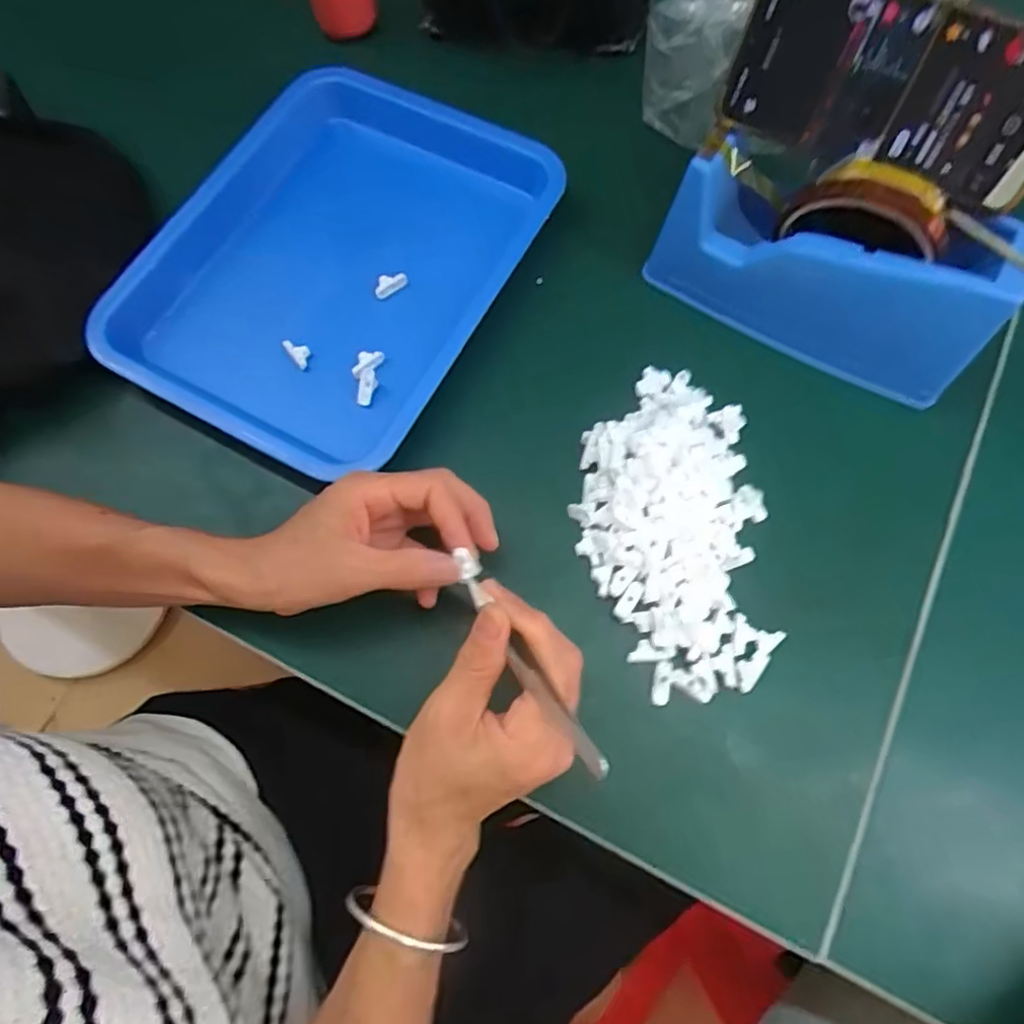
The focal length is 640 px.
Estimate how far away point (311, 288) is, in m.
0.416
